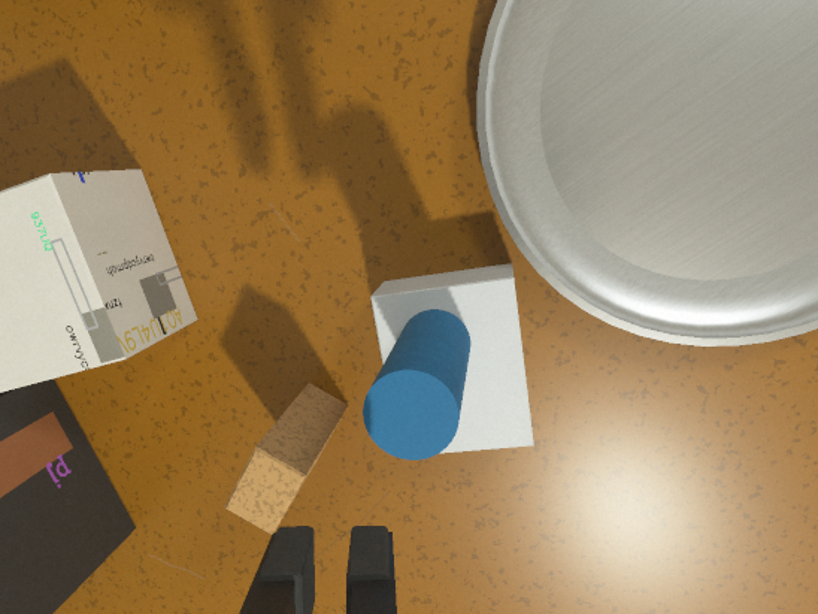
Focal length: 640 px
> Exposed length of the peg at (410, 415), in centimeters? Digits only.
6
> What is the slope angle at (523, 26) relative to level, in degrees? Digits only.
22
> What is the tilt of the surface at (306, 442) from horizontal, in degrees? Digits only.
90
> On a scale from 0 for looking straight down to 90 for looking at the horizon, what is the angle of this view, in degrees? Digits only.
15
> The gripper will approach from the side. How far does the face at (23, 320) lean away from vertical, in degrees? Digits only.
90
